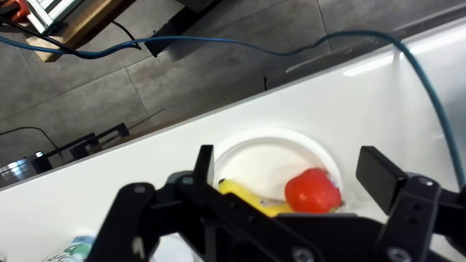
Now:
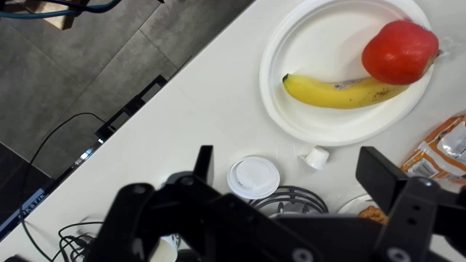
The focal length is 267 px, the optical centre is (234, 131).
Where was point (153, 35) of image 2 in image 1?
[136, 77]
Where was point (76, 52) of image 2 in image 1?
[54, 64]
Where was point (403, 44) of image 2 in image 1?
[313, 192]
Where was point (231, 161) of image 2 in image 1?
hidden
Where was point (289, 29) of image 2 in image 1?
[235, 145]
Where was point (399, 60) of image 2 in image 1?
[309, 203]
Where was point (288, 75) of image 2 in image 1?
[224, 180]
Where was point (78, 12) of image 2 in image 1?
[68, 53]
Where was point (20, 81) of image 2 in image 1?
out of view
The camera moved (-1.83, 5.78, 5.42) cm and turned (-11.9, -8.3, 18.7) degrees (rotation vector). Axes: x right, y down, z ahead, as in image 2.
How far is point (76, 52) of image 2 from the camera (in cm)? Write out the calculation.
Same point in image 1: (54, 64)
Lens distortion: small
Corrected for the turn = (54, 64) rotated by (11.9, 8.3, -18.7) degrees = (78, 66)
Disparity in y = 66 - 52 = 14 px
Pixels from centre = 66 - 131 = -65 px
Depth = (focal length * move down - pixels from centre * move ahead) / disparity = (267 * 5.78 - (-65) * 5.42) / 14 = (1543.26 - (-352.3)) / 14 = 1895.56 / 14 = 135.4 cm
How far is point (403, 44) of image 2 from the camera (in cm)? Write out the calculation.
Same point in image 1: (313, 192)
Lens distortion: small
Corrected for the turn = (313, 192) rotated by (11.9, 8.3, -18.7) degrees = (362, 102)
Disparity in y = 102 - 44 = 58 px
Pixels from centre = 102 - 131 = -29 px
Depth = (focal length * move down - pixels from centre * move ahead) / disparity = (267 * 5.78 - (-29) * 5.42) / 58 = (1543.26 - (-157.18)) / 58 = 1700.44 / 58 = 29.3 cm
